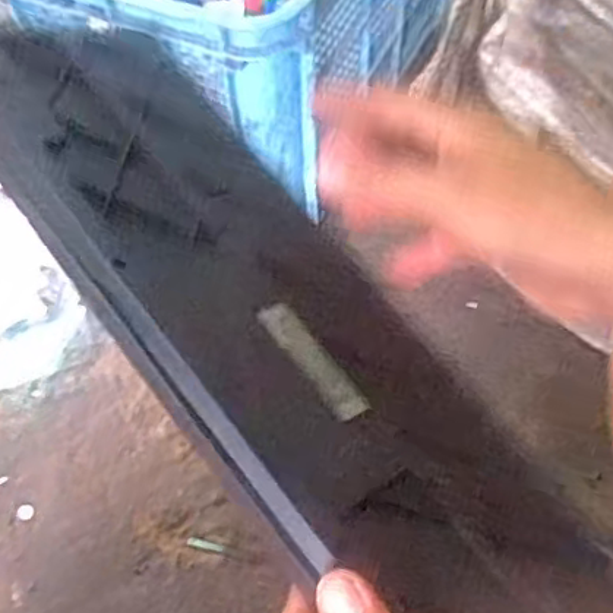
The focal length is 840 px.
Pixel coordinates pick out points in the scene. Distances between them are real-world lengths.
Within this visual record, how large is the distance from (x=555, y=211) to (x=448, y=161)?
0.165 ft

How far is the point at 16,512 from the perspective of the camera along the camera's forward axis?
0.784m

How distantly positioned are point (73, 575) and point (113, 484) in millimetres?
95

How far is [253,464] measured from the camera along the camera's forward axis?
0.299 meters

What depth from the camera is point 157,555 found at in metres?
0.768

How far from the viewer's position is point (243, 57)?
75.5 centimetres

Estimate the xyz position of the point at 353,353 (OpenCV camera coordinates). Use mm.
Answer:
(20, 22, 374)

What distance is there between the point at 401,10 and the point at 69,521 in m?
0.682

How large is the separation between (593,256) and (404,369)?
101 millimetres

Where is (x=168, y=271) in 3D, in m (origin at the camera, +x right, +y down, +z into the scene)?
(-0.058, -0.014, 0.349)

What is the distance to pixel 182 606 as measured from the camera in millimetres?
743

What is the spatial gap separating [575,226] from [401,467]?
115 millimetres

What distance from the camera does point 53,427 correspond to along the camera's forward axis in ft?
2.775

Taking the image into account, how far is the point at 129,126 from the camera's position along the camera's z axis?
0.401m

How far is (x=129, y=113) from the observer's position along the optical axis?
40.7 cm

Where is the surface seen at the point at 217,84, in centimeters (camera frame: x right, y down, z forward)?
(-8.2, -19.8, 77.4)

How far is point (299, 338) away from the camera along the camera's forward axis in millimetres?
358
